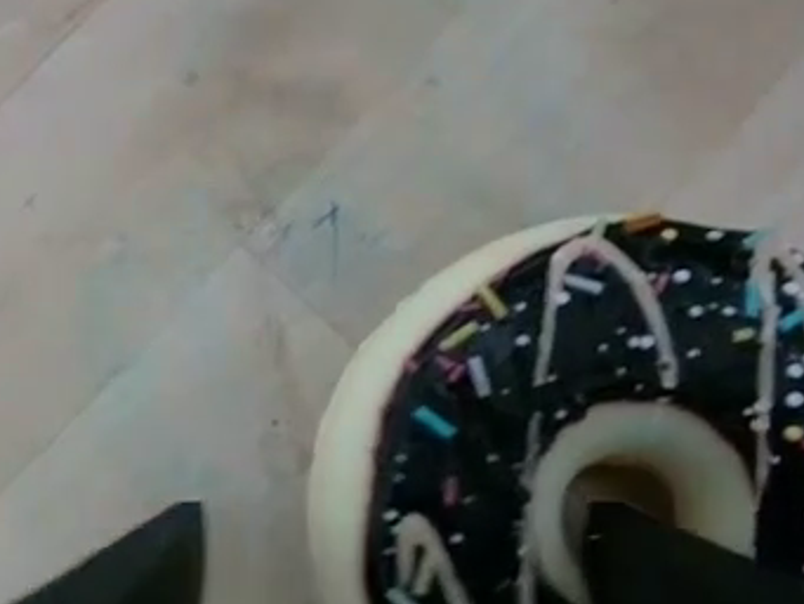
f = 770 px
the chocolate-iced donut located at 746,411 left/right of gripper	right
